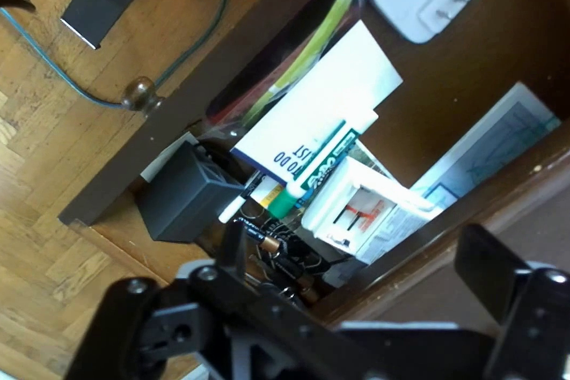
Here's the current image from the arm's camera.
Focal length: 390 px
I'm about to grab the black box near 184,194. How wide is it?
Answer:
Approximately 0.082 metres.
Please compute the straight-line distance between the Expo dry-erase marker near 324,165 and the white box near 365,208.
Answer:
Somewhere around 0.049 metres.
